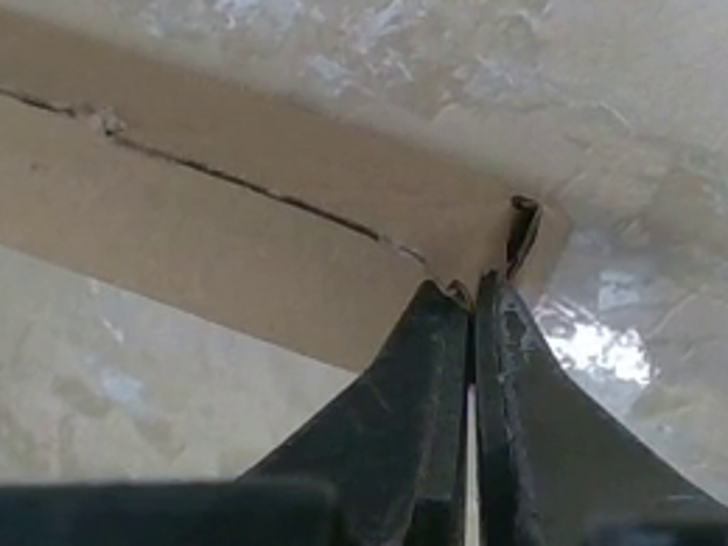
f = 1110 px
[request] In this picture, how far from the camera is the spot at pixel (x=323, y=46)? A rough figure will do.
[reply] 11 inches
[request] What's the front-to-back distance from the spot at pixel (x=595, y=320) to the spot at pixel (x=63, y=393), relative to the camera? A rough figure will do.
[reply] 2 inches
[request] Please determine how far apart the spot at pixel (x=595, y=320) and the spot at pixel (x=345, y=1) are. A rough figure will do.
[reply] 4 inches
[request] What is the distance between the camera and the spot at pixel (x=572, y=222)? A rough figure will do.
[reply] 11 inches
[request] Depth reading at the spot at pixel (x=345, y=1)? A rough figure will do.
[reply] 11 inches
